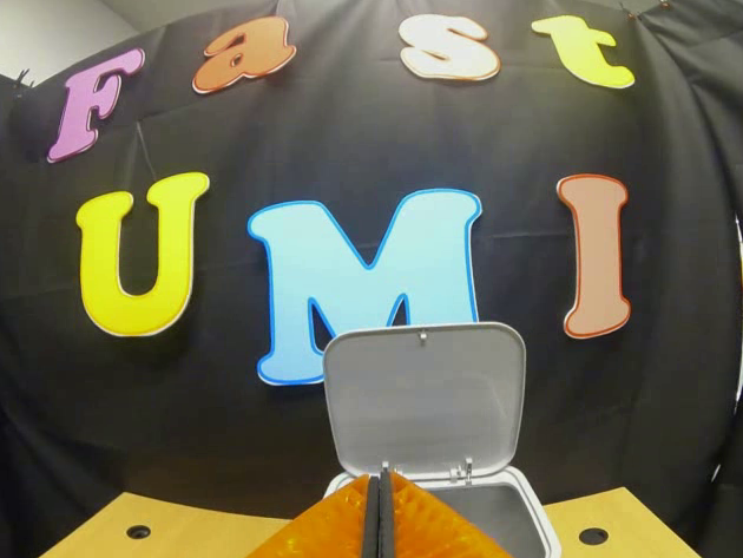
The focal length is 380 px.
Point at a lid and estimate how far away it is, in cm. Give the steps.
Position in the image: (421, 379)
Edges: (328, 404), (523, 397)
Size in pixels = √((523 − 328)² + (404 − 397)²) = 195 px
Real size ≈ 18.8 cm
Depth = focal length × real size / size in pixels = 380 × 18.8 / 195 = 36.6 cm
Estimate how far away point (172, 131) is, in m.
0.54
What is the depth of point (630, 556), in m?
0.38
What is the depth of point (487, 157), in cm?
51.8
